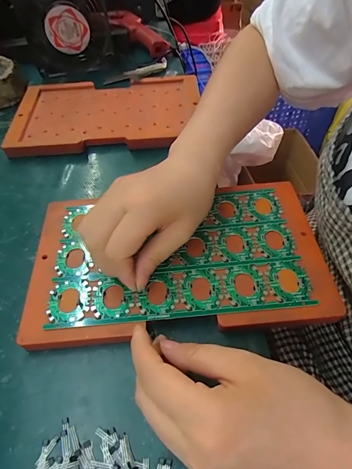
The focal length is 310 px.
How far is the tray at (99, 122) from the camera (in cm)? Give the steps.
Edges: (11, 122), (194, 109)
Actual size ≈ 24.1 cm
Apparent size = √((194 − 11)² + (122 − 109)²) = 183 px
Distance = focal length × actual size ÷ apparent size = 310 × 24.1 ÷ 183 = 40.8 cm
